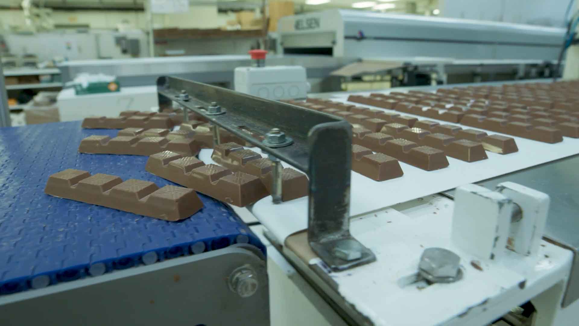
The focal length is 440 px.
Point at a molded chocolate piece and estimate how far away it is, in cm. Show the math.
Location: (125, 194)
Edge pixels: (47, 181), (201, 207)
Size in the image = √((201 − 47)² + (207 − 181)²) = 156 px
Physical size ≈ 9.9 cm
Distance = focal length × physical size ÷ size in the image = 440 × 9.9 ÷ 156 = 27.9 cm
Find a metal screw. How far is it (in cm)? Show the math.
Location: (440, 266)
Edge pixels: (420, 260), (461, 271)
Size in the image = √((461 − 420)² + (271 − 260)²) = 42 px
Physical size ≈ 2.1 cm
Distance = focal length × physical size ÷ size in the image = 440 × 2.1 ÷ 42 = 22.0 cm
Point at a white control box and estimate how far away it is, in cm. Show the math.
Location: (273, 81)
Edge pixels: (234, 79), (309, 84)
Size in the image = √((309 − 234)² + (84 − 79)²) = 75 px
Physical size ≈ 10.3 cm
Distance = focal length × physical size ÷ size in the image = 440 × 10.3 ÷ 75 = 60.4 cm
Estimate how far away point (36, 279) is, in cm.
22.3
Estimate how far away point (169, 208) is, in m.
0.26
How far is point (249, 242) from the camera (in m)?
0.26
